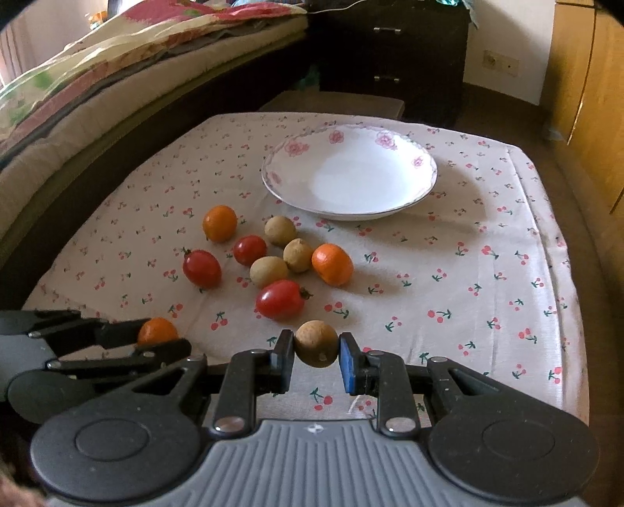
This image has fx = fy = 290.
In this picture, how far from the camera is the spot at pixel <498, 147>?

35.2 centimetres.

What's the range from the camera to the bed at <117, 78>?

31.7 centimetres.

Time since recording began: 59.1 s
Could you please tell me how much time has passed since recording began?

59.1 seconds have passed since recording began.

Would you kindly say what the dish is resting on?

A white tablecloth with a cherry print.

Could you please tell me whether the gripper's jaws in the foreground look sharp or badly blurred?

They look sharp.

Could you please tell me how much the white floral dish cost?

I can't tell from the photo.

